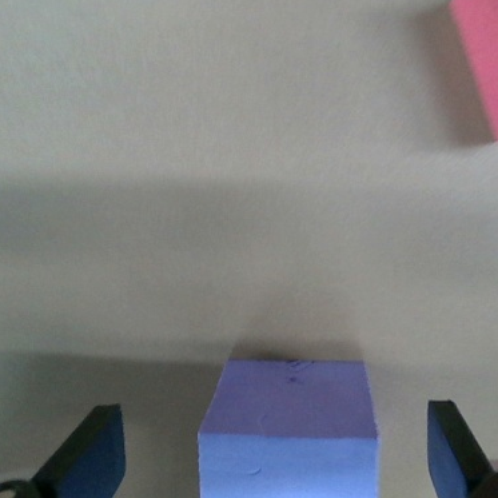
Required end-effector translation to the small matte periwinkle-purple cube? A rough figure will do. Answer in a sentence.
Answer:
0 cm right, 0 cm down and 1 cm back to get there.
